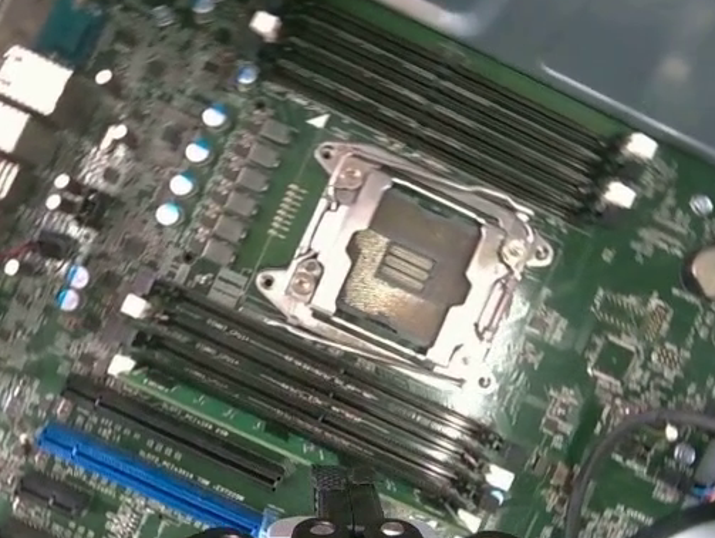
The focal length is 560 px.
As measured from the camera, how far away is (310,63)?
22.0 centimetres

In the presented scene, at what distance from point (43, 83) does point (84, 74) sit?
0.032m

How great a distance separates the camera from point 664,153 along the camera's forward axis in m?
0.239

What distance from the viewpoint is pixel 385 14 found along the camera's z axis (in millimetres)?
227

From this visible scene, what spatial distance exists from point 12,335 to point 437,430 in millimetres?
171

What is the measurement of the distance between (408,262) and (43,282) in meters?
0.144

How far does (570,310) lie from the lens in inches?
9.12

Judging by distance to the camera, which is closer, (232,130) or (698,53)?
(698,53)

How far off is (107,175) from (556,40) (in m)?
0.176

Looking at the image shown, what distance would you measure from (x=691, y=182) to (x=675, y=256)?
0.032 m

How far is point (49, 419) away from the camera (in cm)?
20.9

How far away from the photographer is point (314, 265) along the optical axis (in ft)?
0.716

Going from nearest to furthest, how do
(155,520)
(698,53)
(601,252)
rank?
(698,53)
(155,520)
(601,252)

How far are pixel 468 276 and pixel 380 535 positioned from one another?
0.429 ft

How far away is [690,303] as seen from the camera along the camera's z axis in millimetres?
237

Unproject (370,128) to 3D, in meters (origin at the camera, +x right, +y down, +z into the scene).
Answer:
(0.005, -0.056, 0.226)

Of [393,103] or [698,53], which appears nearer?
[698,53]

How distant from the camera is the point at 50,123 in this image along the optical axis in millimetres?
199

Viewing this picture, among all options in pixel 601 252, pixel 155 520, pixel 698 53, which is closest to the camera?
pixel 698 53

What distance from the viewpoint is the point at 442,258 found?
0.735 feet

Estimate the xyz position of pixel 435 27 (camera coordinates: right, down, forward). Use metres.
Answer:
(0.031, -0.098, 0.231)

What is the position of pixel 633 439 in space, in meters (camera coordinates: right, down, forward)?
(0.109, 0.068, 0.228)

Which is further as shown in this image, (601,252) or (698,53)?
(601,252)
